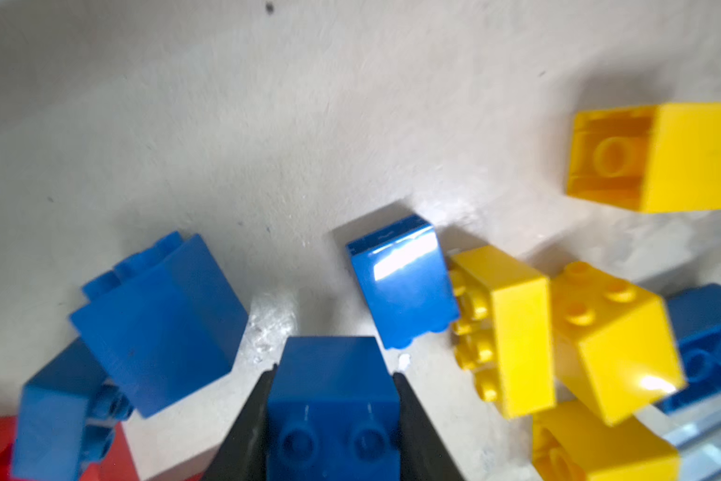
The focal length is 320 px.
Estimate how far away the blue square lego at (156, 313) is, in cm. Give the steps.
Real size ≈ 4.7 cm
Edges: (124, 260), (202, 387)
Size in the image = sqrt((202 - 124)^2 + (387 - 260)^2) = 149 px
Depth = focal length * real size / size in the image = 320 * 4.7 / 149 = 10.1 cm
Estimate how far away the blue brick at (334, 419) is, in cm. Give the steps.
Real size ≈ 3.1 cm
Edges: (267, 419), (399, 419)
Size in the image = 399 - 267 = 132 px
Depth = focal length * real size / size in the image = 320 * 3.1 / 132 = 7.5 cm
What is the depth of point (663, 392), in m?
0.118
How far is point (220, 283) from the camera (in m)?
0.124
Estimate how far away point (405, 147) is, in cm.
12.7
